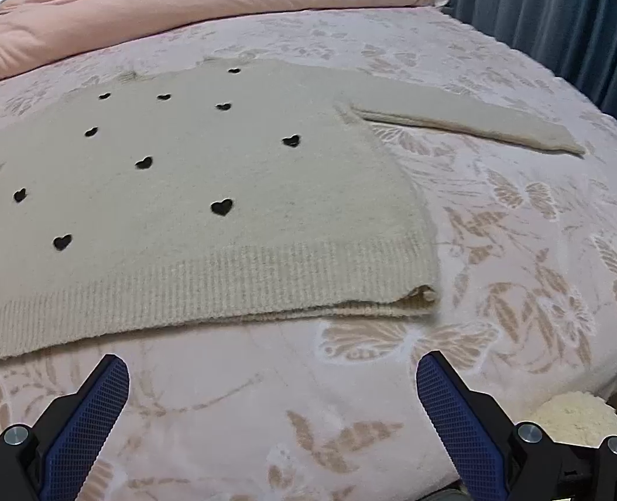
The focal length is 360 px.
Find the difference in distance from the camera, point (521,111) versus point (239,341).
0.331 meters
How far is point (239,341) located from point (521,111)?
0.651 meters
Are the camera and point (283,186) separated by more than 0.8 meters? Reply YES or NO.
NO
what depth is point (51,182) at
0.351 meters
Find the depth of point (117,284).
0.260 meters
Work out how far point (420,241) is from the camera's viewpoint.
0.305 meters
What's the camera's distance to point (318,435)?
0.200 meters
